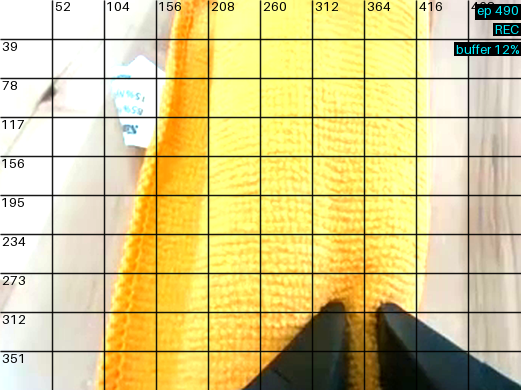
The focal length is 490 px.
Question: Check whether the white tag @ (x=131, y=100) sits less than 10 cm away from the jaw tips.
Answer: Yes

